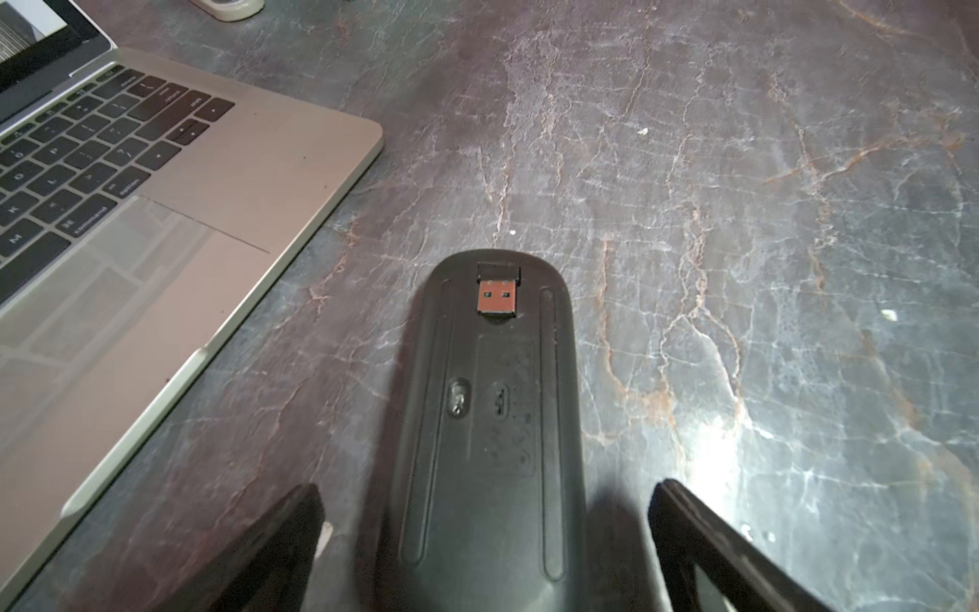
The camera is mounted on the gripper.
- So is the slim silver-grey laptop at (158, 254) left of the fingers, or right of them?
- Pretty sure it's left.
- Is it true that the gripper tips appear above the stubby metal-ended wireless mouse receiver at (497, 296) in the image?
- No.
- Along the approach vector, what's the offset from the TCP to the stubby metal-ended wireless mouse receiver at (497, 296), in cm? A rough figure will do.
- 4 cm.
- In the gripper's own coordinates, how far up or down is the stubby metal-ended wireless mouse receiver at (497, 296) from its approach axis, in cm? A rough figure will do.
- The gripper should go 4 cm up.
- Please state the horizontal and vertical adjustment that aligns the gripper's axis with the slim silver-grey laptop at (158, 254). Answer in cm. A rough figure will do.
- Move 14 cm left and 4 cm up.
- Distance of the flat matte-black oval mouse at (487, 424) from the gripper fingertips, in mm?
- Estimated at 19 mm.
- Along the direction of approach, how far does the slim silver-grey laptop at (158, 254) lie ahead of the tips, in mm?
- Still 79 mm.
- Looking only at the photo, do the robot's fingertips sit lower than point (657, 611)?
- No.
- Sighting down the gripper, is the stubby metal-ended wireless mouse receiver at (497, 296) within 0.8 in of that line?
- no
